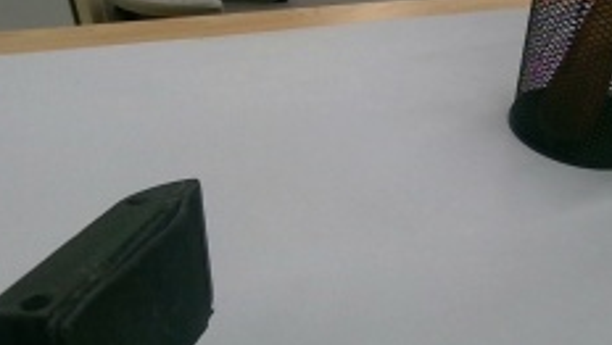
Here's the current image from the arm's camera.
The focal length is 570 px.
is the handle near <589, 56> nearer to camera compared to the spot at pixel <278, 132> yes
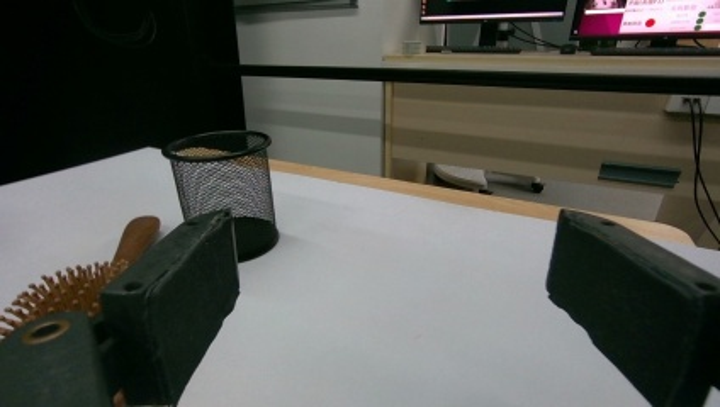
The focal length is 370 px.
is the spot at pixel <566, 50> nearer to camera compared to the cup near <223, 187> no
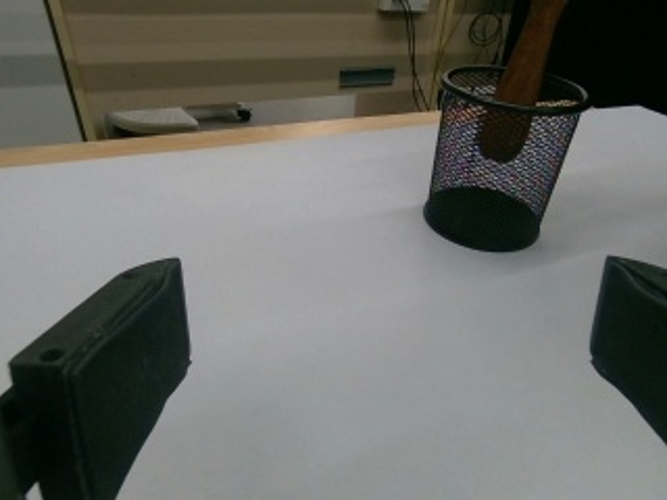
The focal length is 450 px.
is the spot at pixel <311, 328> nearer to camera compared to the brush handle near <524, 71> yes
